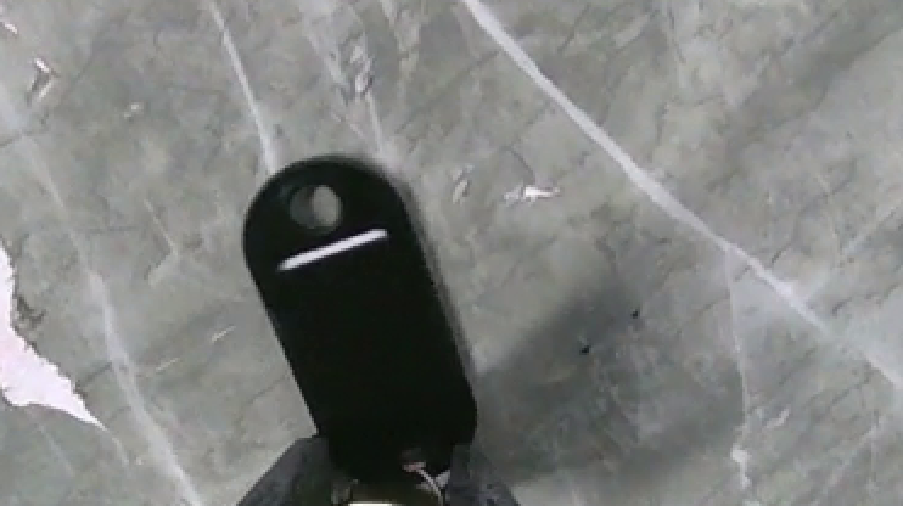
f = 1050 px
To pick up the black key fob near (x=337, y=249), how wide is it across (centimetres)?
2 centimetres
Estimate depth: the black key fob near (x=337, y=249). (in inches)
5 inches
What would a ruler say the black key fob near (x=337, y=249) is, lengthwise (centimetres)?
5 centimetres
